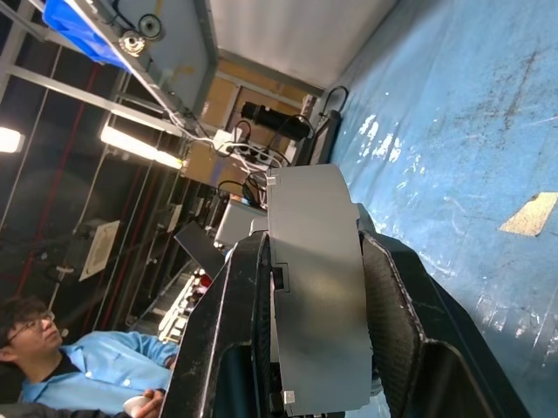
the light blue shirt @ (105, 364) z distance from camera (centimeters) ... 106.7
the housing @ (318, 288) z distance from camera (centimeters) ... 8.6
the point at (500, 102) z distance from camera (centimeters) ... 22.3
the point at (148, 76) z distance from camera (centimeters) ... 67.7
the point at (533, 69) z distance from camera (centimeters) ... 20.5
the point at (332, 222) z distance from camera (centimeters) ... 9.3
